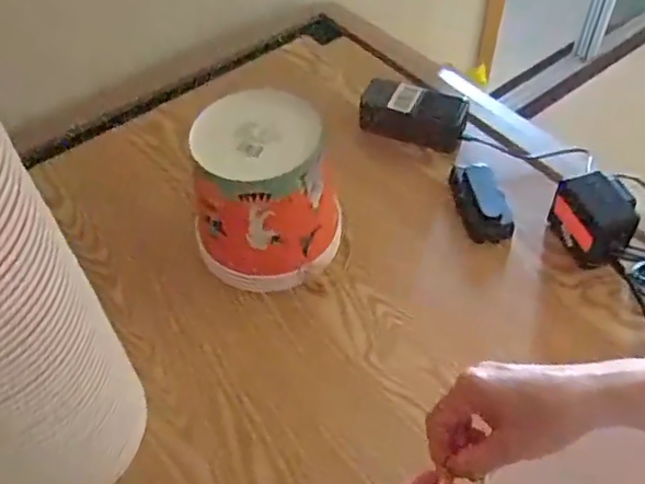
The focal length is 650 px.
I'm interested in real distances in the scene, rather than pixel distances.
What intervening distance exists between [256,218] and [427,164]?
0.939 ft

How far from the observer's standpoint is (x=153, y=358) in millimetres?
654

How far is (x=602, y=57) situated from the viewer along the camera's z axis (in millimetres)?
2278

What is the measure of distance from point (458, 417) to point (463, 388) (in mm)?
20

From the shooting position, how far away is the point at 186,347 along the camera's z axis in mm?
666

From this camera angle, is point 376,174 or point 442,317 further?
point 376,174

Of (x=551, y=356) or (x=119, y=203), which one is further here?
(x=119, y=203)

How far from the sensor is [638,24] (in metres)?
2.352

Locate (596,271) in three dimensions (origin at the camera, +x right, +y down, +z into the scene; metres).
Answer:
(0.289, 0.031, 0.707)

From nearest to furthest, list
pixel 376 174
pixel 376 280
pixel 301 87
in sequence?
pixel 376 280 < pixel 376 174 < pixel 301 87

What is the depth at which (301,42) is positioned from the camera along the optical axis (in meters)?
0.984

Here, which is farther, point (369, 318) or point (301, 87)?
point (301, 87)

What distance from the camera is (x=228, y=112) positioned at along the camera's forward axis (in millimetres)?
650

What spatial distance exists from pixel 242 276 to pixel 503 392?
0.345m

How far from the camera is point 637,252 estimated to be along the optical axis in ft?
2.372

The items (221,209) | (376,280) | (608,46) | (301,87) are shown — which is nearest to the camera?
(221,209)

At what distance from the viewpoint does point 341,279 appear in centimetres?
70.0

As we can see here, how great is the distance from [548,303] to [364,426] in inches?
9.52

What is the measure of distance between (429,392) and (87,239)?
42.7 centimetres

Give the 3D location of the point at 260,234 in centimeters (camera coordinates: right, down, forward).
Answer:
(-6.2, -0.7, 63.7)

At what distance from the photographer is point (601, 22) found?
2195 millimetres

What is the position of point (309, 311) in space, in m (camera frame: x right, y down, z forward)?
(-0.014, 0.073, 0.679)

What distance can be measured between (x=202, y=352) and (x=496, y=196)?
379mm
